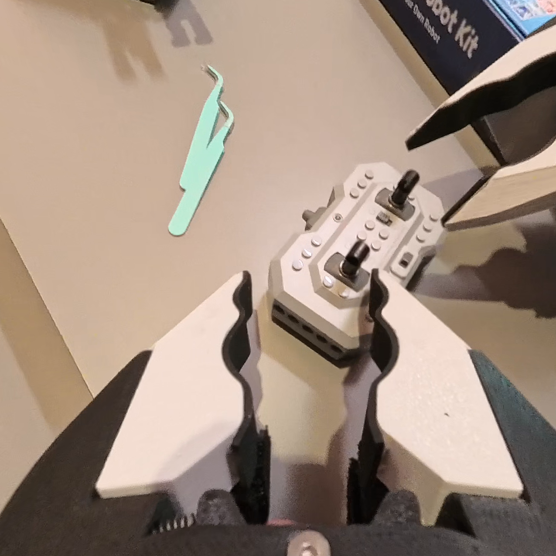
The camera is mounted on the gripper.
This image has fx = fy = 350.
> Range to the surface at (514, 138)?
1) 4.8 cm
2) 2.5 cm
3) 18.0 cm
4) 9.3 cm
3
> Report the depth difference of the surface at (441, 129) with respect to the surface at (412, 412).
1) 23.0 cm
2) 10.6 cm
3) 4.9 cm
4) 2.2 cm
2
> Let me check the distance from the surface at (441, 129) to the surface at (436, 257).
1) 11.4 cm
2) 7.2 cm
2
